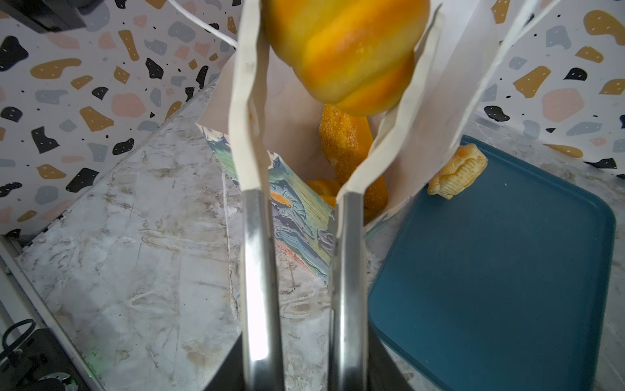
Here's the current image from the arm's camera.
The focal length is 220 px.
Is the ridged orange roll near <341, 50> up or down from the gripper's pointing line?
Up.
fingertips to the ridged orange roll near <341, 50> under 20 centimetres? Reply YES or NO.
YES.
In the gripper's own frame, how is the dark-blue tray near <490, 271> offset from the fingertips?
Right: 27.7 centimetres, then down: 15.8 centimetres, then forward: 18.0 centimetres.
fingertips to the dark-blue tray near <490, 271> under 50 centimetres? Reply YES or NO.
YES.
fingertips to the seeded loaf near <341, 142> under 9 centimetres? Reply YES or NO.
NO.
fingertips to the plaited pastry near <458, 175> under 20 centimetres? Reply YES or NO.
NO.
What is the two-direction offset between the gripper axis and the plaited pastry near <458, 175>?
Right: 22.3 centimetres, then down: 3.3 centimetres.
